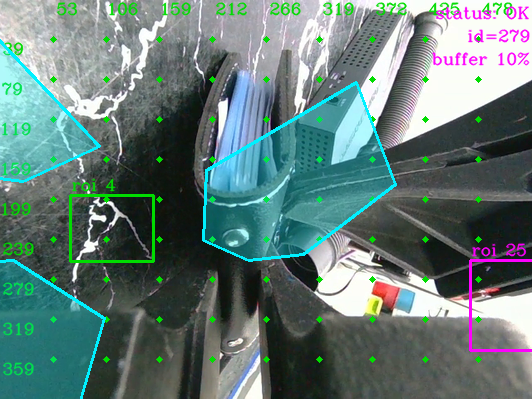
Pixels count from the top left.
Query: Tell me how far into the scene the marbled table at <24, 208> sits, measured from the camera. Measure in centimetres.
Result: I'd estimate 7.4 centimeters.
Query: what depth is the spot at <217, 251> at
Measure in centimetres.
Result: 9.8 centimeters or so.
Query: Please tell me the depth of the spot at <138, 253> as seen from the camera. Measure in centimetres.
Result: Its depth is about 11.8 centimeters.
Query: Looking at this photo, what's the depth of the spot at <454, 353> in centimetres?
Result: Somewhere near 3.2 centimeters.
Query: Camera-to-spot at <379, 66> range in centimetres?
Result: It's roughly 28.2 centimeters from the lens.
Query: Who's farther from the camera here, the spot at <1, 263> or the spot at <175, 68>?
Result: Looks like the spot at <175, 68>.
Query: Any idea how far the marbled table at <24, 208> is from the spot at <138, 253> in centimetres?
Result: It comes to 4.8 centimeters.
